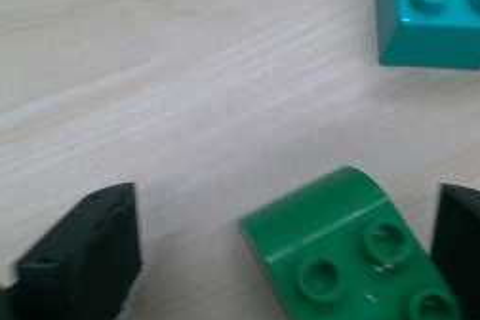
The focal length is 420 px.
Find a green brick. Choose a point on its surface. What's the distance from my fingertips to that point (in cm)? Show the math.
Where the fingertips would meet: pixel (284, 216), depth ≈ 11.4 cm
Green brick: pixel (351, 284), depth ≈ 8.4 cm
Forward = object depth − fingertip depth = 8.4 − 11.4 = -3.0 cm
Right of the fingertips ≈ 1.1 cm
Down from the fingertips ≈ 1.2 cm
Total distance = √(forward² + right² + down²) = √((-3.0)² + 1.1² + 1.2²) = 3.4 cm
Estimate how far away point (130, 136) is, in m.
0.122
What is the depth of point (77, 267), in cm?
6.5
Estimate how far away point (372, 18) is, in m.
0.134
